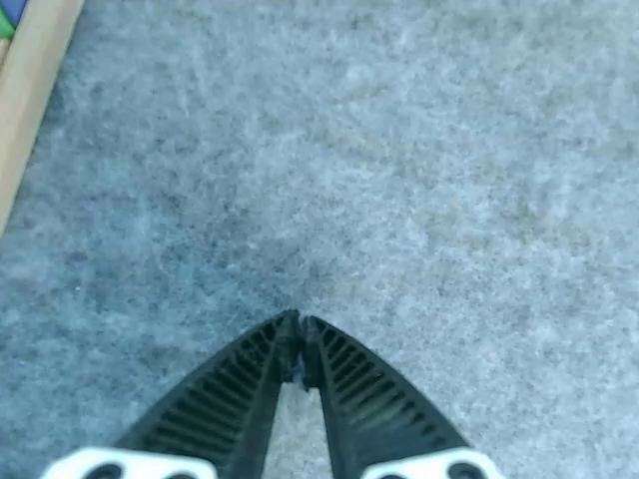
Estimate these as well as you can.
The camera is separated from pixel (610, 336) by 5.5 inches.
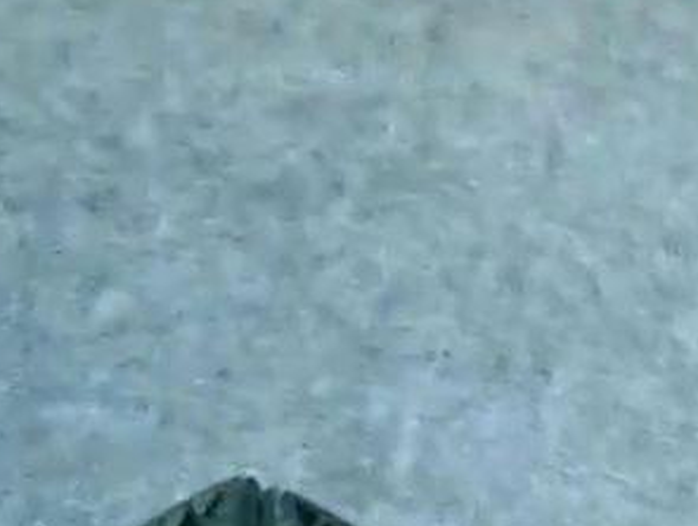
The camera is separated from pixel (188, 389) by 8.5 inches.
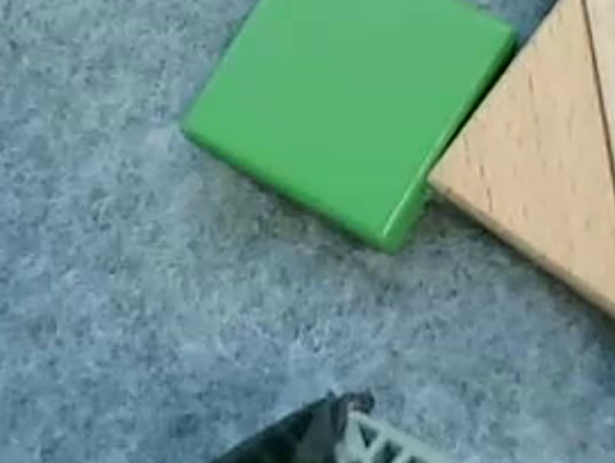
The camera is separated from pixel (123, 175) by 6.6 inches.
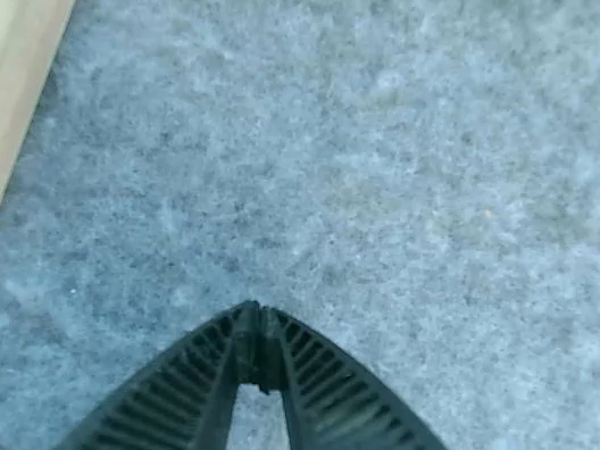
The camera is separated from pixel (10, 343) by 5.1 inches.
